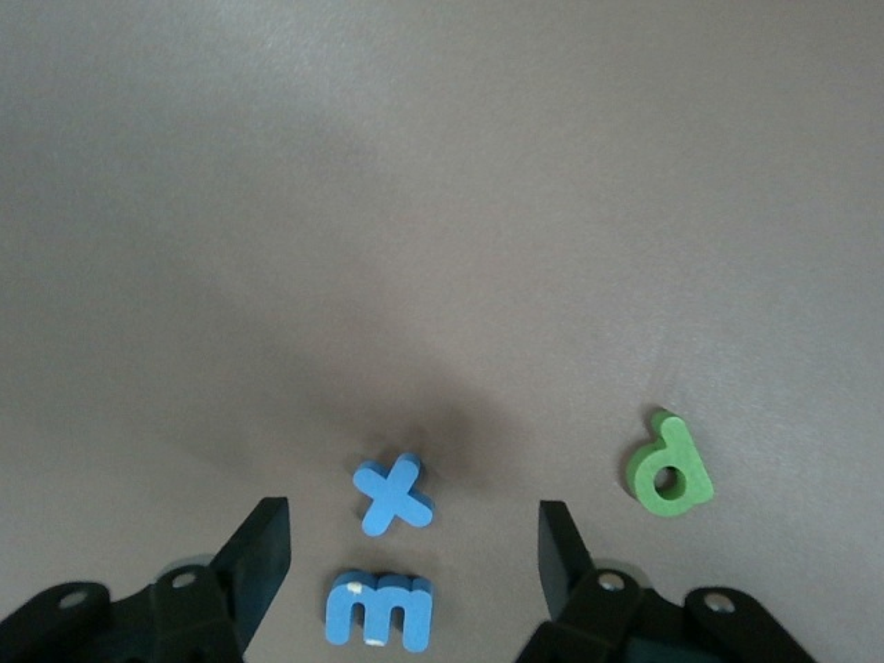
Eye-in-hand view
The in-plane displacement between the gripper axis and the small green plastic letter amounts to 3.3 inches to the right and 0.9 inches up.
Projected onto the approach axis, the distance from the fingertips to the small green plastic letter comes to 0.5 inches.
